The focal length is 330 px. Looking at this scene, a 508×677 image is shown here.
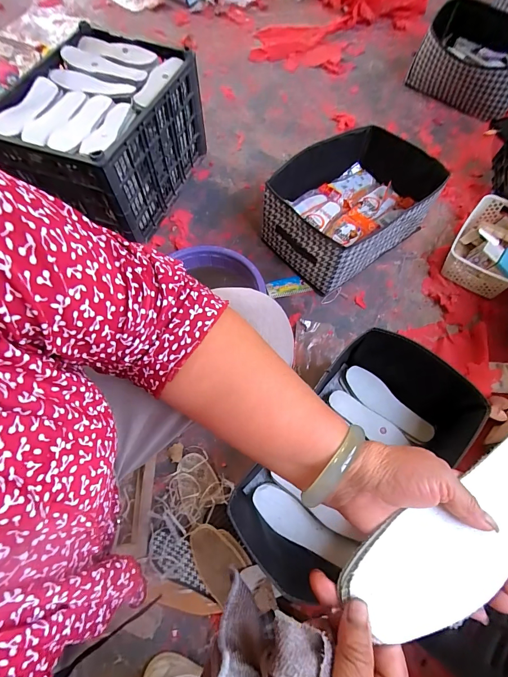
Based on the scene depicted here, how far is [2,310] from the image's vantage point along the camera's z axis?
6.47 inches

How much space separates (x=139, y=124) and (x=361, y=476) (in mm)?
957

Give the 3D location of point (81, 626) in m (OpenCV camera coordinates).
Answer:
(-0.119, 0.201, 0.221)

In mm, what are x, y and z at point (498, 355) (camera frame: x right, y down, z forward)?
(645, 49, 826)

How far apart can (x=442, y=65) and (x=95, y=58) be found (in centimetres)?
119.2

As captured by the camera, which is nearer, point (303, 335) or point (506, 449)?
point (506, 449)

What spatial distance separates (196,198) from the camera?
112.5cm

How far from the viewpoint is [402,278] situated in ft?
3.070

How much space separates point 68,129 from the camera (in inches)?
36.44

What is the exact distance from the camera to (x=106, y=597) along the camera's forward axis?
0.232 m

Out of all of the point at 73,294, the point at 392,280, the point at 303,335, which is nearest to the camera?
the point at 73,294

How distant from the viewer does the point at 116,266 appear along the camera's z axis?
0.748ft

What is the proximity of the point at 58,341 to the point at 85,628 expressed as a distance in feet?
0.670

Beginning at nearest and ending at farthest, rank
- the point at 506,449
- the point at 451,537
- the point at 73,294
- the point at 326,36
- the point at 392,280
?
the point at 73,294 < the point at 451,537 < the point at 506,449 < the point at 392,280 < the point at 326,36

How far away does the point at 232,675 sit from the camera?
18.7 centimetres

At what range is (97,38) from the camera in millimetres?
1062

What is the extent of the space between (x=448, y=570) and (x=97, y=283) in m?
0.308

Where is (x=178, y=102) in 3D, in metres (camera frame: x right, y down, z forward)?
(-0.209, -0.665, 0.982)

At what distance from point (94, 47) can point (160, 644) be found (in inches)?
60.19

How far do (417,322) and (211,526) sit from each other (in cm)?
72.9

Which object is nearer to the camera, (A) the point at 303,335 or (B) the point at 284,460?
(B) the point at 284,460

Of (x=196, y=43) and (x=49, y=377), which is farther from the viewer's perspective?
(x=196, y=43)

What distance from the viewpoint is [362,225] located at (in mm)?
916
